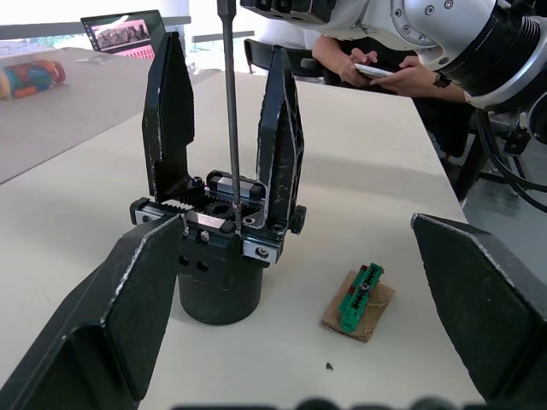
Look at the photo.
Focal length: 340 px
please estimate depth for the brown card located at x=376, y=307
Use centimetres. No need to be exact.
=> Somewhere near 20 cm.
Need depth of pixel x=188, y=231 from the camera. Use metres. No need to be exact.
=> Somewhere near 0.15 m.
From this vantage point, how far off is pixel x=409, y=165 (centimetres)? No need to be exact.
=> Close to 39 cm.
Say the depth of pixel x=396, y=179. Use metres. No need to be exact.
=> Its depth is about 0.36 m.
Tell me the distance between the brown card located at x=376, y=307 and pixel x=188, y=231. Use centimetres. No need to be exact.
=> Approximately 12 cm.
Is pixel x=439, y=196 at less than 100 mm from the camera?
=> Nope.
